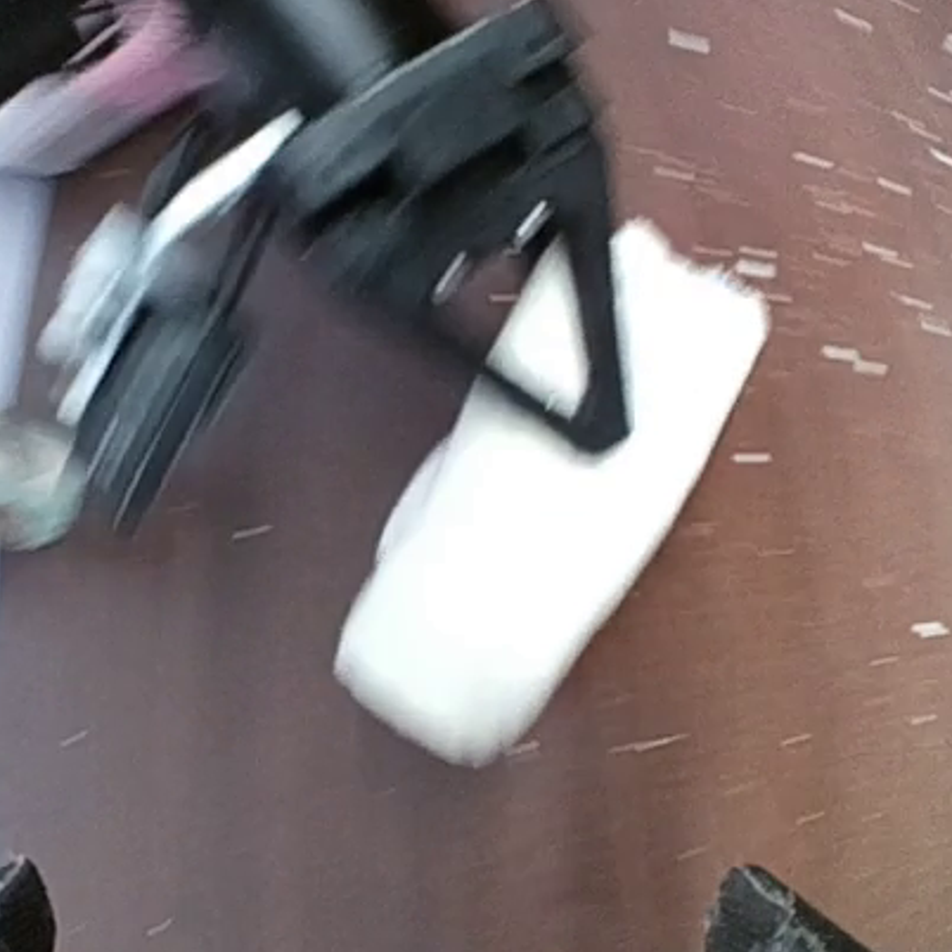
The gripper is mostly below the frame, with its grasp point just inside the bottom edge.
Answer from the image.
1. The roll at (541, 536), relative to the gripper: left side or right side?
right
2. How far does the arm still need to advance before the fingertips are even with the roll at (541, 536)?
10.9 cm ahead.
